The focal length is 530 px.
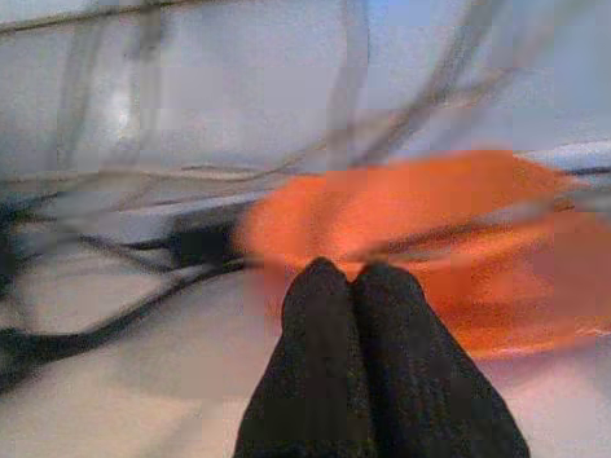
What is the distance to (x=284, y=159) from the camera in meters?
0.462

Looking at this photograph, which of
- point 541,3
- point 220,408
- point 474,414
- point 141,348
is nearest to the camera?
point 474,414

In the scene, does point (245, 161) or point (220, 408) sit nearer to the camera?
point (220, 408)

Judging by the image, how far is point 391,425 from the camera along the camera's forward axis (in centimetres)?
6.2

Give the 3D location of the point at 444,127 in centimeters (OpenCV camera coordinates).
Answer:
(11.8, -8.5, 44.6)

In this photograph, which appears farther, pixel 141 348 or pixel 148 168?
pixel 148 168

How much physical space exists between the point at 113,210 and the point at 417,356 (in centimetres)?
44.4

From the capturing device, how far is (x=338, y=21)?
1.401 ft

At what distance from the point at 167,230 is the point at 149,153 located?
0.236ft

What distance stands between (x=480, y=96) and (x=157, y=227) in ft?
0.968

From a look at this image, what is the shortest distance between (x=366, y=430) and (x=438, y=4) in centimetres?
42.1

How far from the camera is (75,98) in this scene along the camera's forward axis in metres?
0.450

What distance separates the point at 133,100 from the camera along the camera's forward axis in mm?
449

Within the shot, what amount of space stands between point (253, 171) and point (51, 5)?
20.2 cm

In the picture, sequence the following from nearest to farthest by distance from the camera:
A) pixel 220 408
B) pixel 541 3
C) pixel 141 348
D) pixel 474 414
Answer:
pixel 474 414
pixel 220 408
pixel 141 348
pixel 541 3

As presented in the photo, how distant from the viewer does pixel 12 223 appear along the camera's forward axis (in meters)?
0.432

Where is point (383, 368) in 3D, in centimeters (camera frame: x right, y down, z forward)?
(1.0, 1.9, 6.8)

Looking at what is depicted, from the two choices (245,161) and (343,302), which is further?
(245,161)

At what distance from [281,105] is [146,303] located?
204 mm

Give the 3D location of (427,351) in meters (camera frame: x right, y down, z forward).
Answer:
(0.016, 0.016, 0.069)

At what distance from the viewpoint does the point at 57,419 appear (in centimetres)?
25.8

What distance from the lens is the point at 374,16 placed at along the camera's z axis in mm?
424

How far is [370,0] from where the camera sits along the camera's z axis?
1.380 feet
